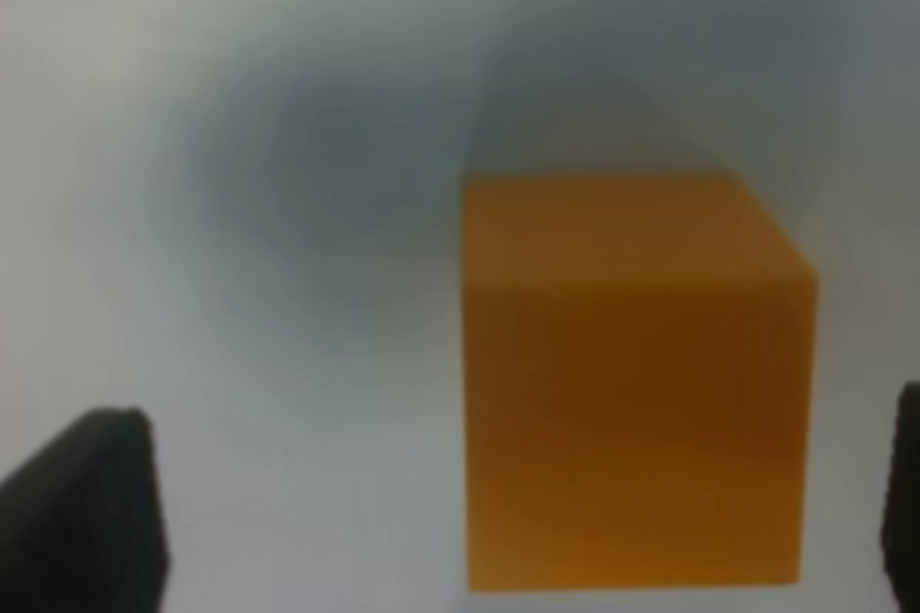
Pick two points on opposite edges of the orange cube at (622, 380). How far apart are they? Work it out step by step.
Physical size ≈ 3.9 cm
Edge pixels: (464, 383), (810, 378)
Size in the image = √((810 − 464)² + (383 − 378)²) = 346 px
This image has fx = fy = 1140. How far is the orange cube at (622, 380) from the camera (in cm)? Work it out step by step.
Depth = focal length × physical size ÷ size in the image = 1140 × 3.9 ÷ 346 = 12.8 cm
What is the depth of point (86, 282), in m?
0.168
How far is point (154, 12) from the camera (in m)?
0.158
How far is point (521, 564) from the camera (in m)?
0.135
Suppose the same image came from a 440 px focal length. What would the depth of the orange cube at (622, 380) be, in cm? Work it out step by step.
Depth = focal length × physical size ÷ size in the image = 440 × 3.9 ÷ 346 = 5.0 cm
